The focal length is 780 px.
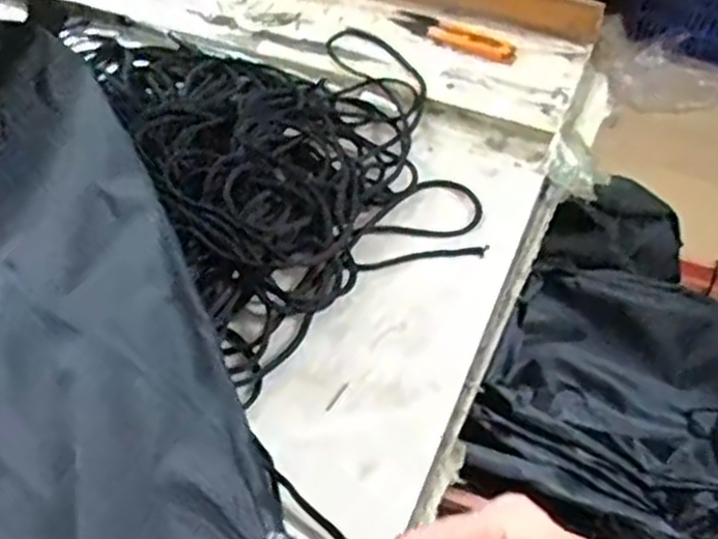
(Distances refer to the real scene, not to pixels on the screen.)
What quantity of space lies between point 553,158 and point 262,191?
0.636 ft

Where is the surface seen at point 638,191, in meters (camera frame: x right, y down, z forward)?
(0.339, -0.095, 0.938)

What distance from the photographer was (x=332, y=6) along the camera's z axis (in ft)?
1.96

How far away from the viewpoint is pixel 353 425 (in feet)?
1.28

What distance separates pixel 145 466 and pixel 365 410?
15.2 cm

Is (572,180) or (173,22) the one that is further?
(173,22)

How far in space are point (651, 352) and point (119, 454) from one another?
80.0 cm

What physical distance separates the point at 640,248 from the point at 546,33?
0.45m

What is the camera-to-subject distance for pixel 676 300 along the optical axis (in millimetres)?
936

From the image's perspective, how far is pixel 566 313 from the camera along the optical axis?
2.940 ft

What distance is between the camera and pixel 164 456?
266 millimetres

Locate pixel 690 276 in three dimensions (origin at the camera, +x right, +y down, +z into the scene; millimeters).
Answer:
(426, 8, 999)

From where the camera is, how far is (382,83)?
538 mm

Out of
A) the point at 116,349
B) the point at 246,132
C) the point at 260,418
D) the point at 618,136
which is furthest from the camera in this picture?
the point at 618,136

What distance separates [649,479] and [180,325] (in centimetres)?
73.1

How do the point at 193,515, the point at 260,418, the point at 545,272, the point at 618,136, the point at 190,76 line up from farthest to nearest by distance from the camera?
1. the point at 618,136
2. the point at 545,272
3. the point at 190,76
4. the point at 260,418
5. the point at 193,515

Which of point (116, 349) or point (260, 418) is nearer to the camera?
point (116, 349)

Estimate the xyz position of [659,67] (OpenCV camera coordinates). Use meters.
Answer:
(0.642, -0.431, 1.641)

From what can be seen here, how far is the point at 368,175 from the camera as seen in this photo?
49.1cm

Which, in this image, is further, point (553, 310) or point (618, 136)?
point (618, 136)

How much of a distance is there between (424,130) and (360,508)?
0.851 ft

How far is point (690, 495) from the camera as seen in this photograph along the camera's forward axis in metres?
0.87

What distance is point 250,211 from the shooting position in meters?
0.45
